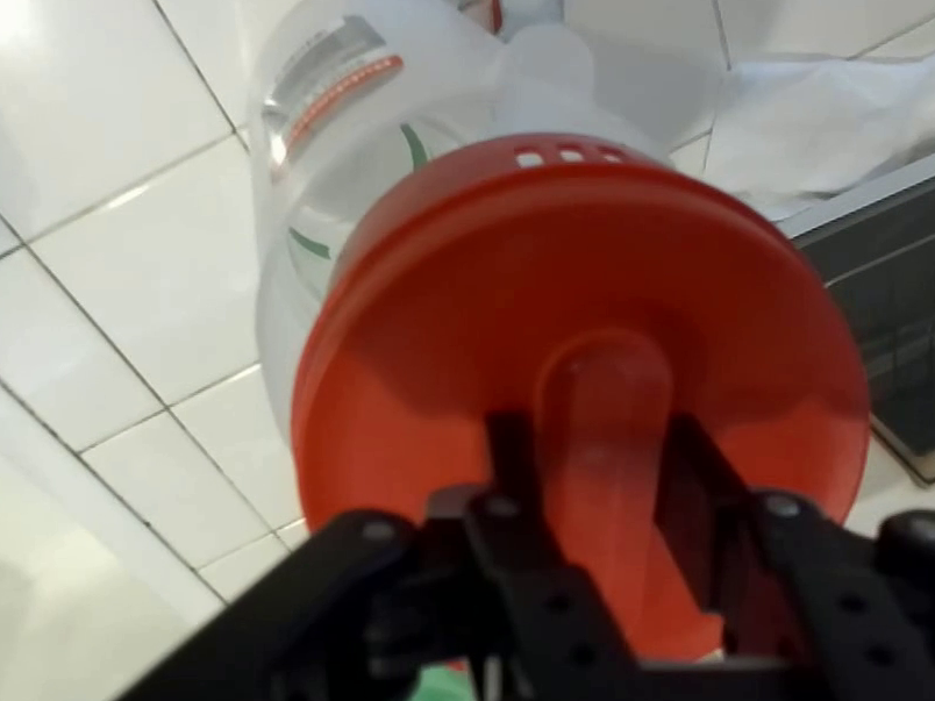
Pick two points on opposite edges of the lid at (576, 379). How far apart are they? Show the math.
True span ≈ 11.3 cm
Edges: (334, 285), (855, 489)
Span in the image = √((855 - 334)² + (489 - 285)²) = 560 px
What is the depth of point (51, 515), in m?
0.74
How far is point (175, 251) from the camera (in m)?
0.41
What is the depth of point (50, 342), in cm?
42.6
